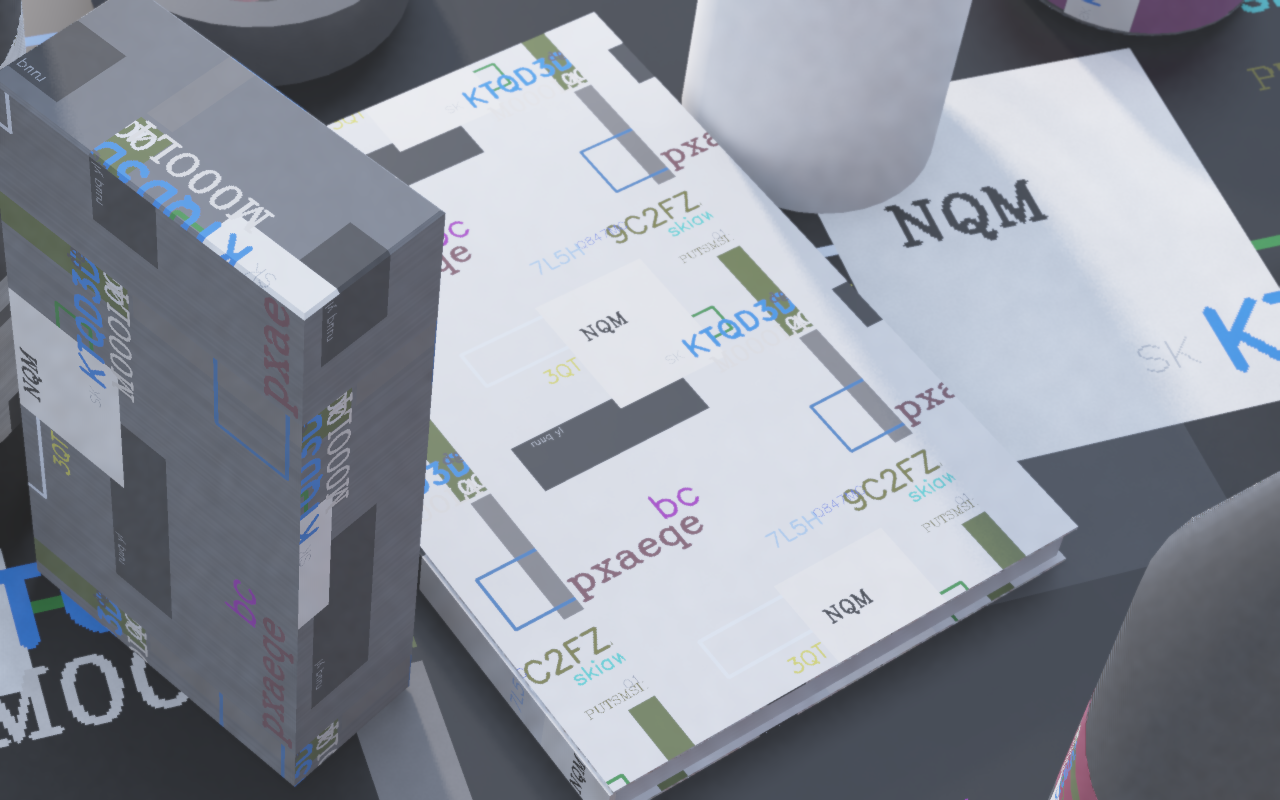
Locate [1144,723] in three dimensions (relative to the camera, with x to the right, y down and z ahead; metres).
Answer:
(0.088, 0.056, 0.499)

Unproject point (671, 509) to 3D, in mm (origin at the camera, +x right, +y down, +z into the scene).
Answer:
(8, 28, 725)

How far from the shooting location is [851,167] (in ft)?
2.626

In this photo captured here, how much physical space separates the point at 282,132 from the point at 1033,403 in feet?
0.908

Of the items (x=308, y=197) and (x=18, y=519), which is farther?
(x=18, y=519)

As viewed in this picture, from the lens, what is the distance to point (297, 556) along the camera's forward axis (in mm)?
607

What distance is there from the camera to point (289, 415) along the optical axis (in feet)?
1.877

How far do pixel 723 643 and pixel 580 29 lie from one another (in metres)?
0.214

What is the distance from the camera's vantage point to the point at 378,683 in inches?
26.91

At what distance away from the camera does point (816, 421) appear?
0.747 m

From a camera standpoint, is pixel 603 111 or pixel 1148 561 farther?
pixel 603 111

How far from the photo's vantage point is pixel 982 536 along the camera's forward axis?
73.0cm

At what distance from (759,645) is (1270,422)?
0.173 meters

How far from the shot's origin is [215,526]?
62.6 cm

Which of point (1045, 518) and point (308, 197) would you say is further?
point (1045, 518)

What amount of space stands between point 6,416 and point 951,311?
0.265 m

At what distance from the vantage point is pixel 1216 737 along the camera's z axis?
48.4 centimetres

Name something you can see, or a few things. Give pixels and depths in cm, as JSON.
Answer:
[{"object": "box", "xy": [219, 374], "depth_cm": 58.2}]
